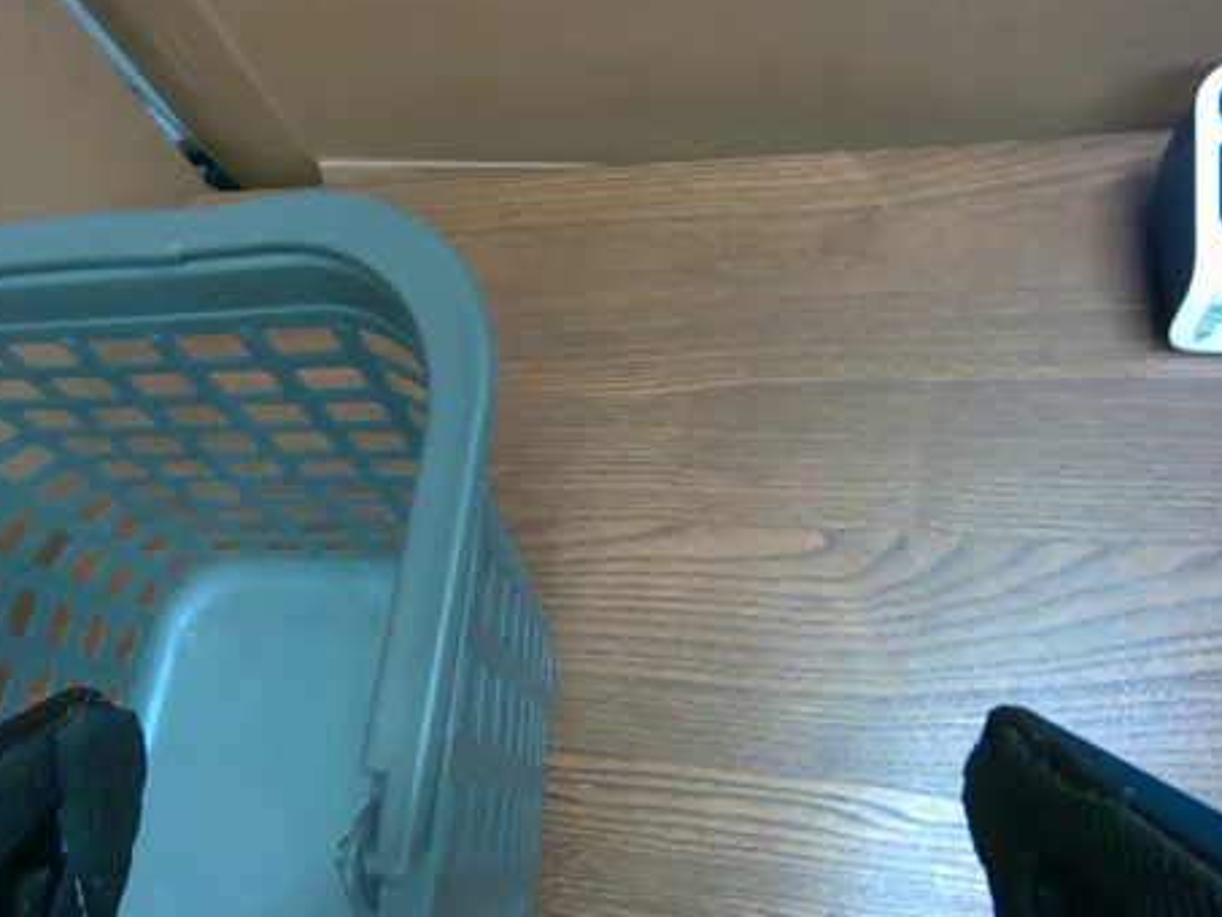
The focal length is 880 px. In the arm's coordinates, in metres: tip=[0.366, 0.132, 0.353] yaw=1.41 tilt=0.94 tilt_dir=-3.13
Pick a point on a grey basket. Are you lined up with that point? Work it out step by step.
Grey basket: at (71, 470)
Spot straight below the gripper: (712, 846)
Offset right in the picture ≈ -0.273 m
Offset up in the picture ≈ 0.151 m
Picture right, in the arm's axes = (cos(yaw), sin(yaw)) = (cos(1.41), sin(1.41)) = (0.160, 0.987)
Picture up, in the arm's axes = (-sin(yaw), cos(yaw)) = (-0.987, 0.160)
Move = offset right * picture right + offset up * picture up = -0.273 * (0.160, 0.987) + 0.151 * (-0.987, 0.160) = (-0.193, -0.245) m
Target = tip + move = (0.366, 0.132) + (-0.193, -0.245) = (0.173, -0.113) m
Length of the move = sqrt((-0.193)^2 + (-0.245)^2) = 0.312 m
Lined up (within 0.02 m)? 0.312 >= 0.02, so no
